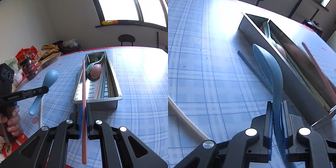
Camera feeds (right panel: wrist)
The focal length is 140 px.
Query: In this picture, how far from the camera is the spot at x=249, y=159 (centimeters)?
Result: 7 cm
Query: What's the distance to the spot at x=244, y=117 from the camera position (centimeters)?
Result: 16 cm
Query: What's the distance to the spot at x=290, y=24 from the camera position (centimeters)?
Result: 56 cm
